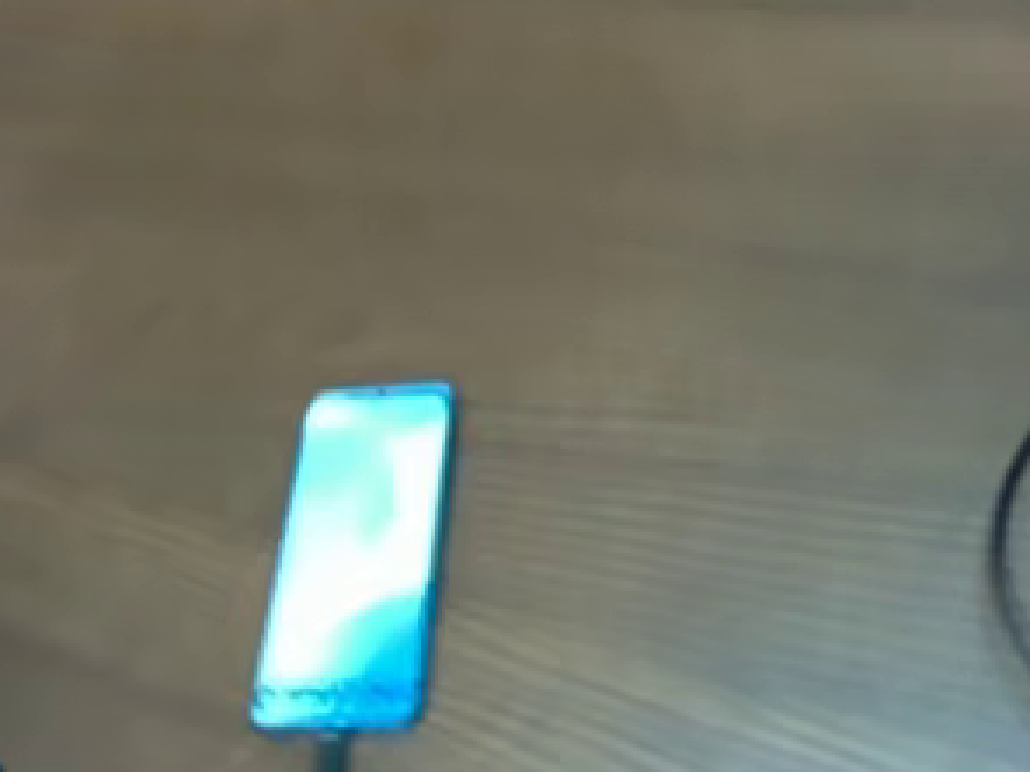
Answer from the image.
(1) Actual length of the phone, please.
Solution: Around 0.161m, longest side.
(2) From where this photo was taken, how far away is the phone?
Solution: Maybe 0.473m.
